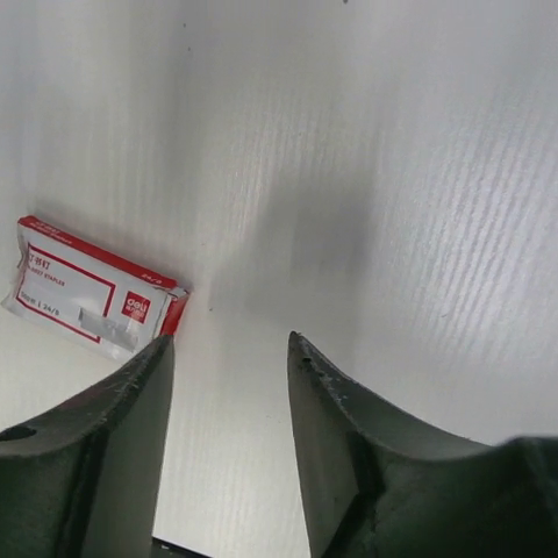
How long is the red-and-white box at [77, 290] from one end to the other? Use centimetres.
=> 6.9 cm.
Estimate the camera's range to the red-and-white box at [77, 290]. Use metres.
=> 0.179 m.
